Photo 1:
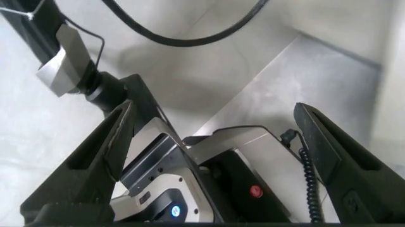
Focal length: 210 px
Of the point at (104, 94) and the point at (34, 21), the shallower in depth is the point at (34, 21).
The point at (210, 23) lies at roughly 664 millimeters from the camera.
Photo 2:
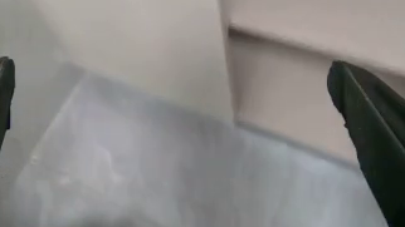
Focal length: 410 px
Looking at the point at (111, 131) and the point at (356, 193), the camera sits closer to the point at (356, 193).
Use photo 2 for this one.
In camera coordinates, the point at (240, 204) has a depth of 850 millimeters.
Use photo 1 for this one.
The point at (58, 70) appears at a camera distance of 446 millimeters.
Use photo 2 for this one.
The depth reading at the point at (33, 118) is 899 millimeters.
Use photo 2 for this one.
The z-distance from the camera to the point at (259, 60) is 842 millimeters.
